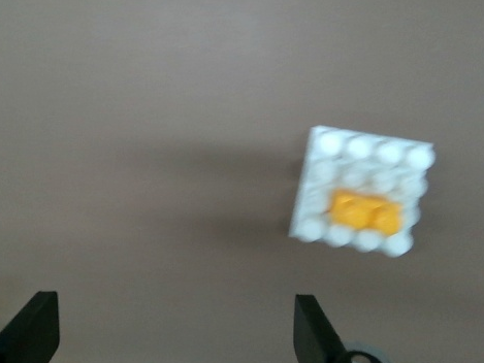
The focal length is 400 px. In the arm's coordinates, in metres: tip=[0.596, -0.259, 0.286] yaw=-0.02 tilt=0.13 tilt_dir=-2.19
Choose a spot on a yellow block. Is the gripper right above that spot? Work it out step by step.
Yellow block: at (355, 210)
Spot straight below the gripper: (213, 154)
Offset right in the image ≈ 0.147 m
Offset up in the image ≈ -0.051 m
Image right, in the arm's axes = (cos(yaw), sin(yaw)) = (cos(-0.02), sin(-0.02)) = (1.000, -0.020)
Image up, in the arm's axes = (-sin(yaw), cos(yaw)) = (0.020, 1.000)
Move = offset right × image right + offset up × image up = 0.147 × (1.000, -0.020) + (-0.051) × (0.020, 1.000) = (0.146, -0.054) m
New position = tip + move = (0.596, -0.259) + (0.146, -0.054) = (0.742, -0.313) m
Distance to move = √(0.146² + (-0.054)²) = 0.156 m
Lined up (within 0.02 m)? 0.156 ≥ 0.02, so no
